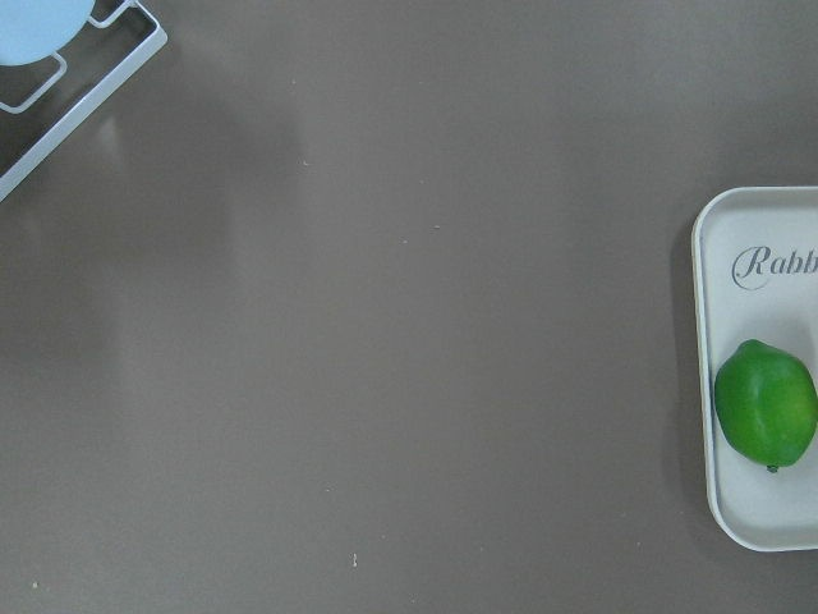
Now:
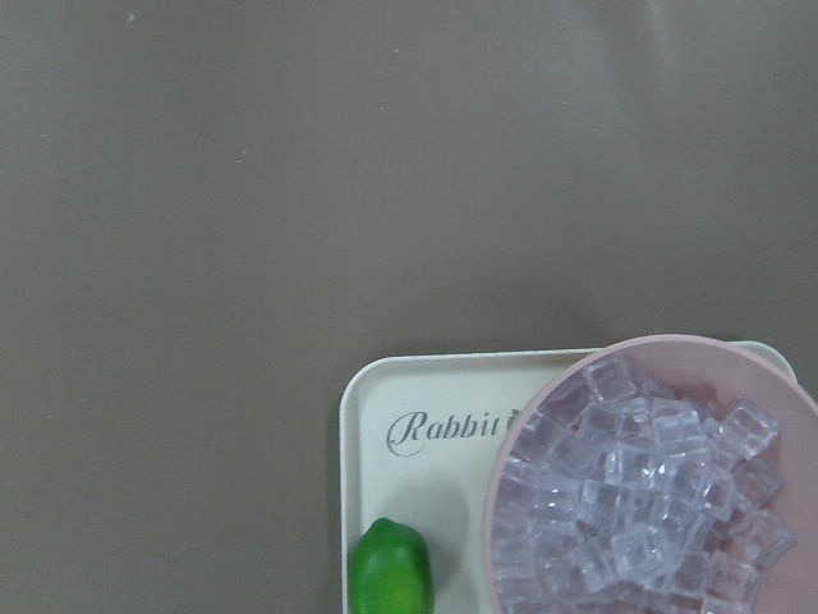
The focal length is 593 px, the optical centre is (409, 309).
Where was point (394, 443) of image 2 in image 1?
[739, 276]
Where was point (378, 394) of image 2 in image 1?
[722, 229]
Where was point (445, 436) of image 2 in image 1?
[788, 271]
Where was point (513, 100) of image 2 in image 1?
out of view
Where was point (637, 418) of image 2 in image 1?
out of view
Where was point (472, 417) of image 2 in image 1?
[814, 253]
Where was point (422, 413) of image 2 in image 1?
[765, 248]
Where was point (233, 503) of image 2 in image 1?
[587, 329]
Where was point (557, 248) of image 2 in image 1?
out of view
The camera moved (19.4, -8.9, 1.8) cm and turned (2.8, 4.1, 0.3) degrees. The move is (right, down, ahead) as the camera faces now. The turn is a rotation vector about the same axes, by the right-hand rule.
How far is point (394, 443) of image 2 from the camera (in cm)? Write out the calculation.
Same point in image 1: (739, 276)
Lens distortion: small
Corrected for the turn = (739, 276) rotated by (-2.8, -4.1, -0.3) degrees = (685, 304)
Disparity in x = 685 - 394 = 291 px
Pixels from centre = 685 - 409 = 276 px
Depth = (focal length * move right - pixels from centre * move ahead) / disparity = (593 * 19.4 - 276 * 1.8) / 291 = (11504.2 - 496.8) / 291 = 11007.4 / 291 = 37.8 cm
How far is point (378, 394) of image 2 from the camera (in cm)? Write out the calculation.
Same point in image 1: (722, 229)
Lens distortion: small
Corrected for the turn = (722, 229) rotated by (-2.8, -4.1, -0.3) degrees = (668, 259)
Disparity in x = 668 - 378 = 290 px
Pixels from centre = 668 - 409 = 259 px
Depth = (focal length * move right - pixels from centre * move ahead) / disparity = (593 * 19.4 - 259 * 1.8) / 290 = (11504.2 - 466.2) / 290 = 11038 / 290 = 38.1 cm
